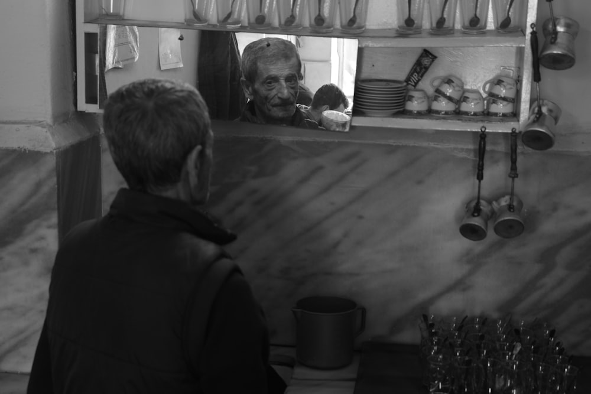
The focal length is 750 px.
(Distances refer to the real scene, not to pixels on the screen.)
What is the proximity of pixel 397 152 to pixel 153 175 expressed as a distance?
1.18 metres

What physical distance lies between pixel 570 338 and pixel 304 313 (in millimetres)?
811

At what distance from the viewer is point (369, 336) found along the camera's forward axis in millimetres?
2361

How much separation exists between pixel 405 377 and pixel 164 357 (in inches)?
43.4

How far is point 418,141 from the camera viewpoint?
2.22 meters

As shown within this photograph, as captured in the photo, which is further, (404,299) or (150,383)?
(404,299)

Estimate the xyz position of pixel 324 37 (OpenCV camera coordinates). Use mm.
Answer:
(79, -430, 2014)

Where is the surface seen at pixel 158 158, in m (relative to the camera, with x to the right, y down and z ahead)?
(-0.21, -0.06, 1.17)

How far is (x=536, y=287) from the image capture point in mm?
2248

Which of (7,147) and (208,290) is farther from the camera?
(7,147)

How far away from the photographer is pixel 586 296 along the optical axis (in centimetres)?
223

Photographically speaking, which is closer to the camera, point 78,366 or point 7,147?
point 78,366

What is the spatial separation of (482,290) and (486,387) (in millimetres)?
398

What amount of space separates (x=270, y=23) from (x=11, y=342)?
117 cm

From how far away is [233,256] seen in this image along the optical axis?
2381mm

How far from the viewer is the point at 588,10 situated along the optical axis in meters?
2.05

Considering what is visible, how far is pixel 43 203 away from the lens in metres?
2.04

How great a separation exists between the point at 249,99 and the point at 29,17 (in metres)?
0.63

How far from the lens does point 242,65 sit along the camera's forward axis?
212 cm

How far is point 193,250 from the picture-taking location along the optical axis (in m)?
1.16

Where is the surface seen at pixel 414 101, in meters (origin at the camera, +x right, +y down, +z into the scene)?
(0.33, -0.27, 2.09)
